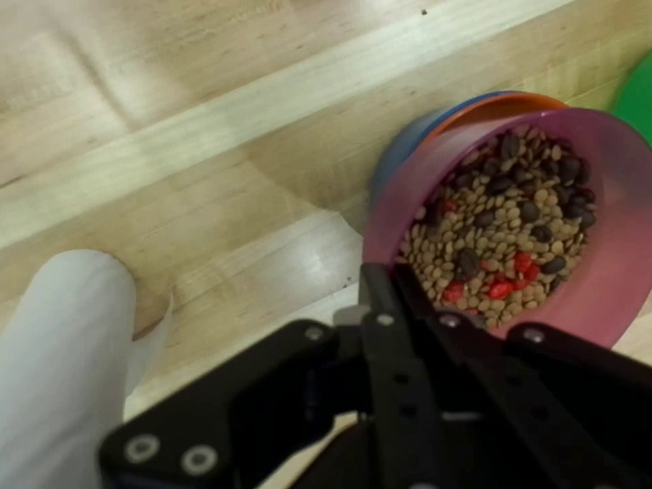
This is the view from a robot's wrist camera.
[request] Let me know the depth of the pink bowl at (619, 224).
[reply] Approx. 22 cm.
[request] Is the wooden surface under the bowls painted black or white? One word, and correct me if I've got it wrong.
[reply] Neither
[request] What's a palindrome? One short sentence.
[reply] It's a word or phrase that reads the same forwards and backwards.
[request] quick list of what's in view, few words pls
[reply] Stacked bowls, lentils and beans, black gripper, white cylinder, wooden surface, green item
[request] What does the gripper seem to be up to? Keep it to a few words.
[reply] Gripping or tipping a bowl of beans
[request] From the camera, how far is the surface at (168, 263)?
[reply] Approx. 27 cm.
